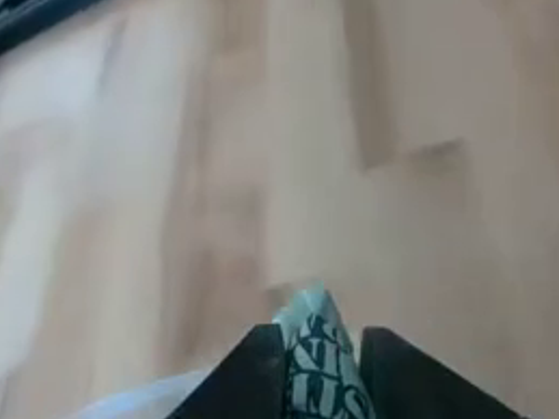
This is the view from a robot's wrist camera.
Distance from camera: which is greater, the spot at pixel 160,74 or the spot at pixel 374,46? The spot at pixel 160,74
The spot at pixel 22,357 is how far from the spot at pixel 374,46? 0.228 m
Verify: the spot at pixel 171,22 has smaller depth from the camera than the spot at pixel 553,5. No
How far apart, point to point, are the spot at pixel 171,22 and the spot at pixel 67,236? 0.168 m
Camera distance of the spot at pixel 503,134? 0.271 m
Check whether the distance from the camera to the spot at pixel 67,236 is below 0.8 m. Yes
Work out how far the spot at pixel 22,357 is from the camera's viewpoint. 0.335 m
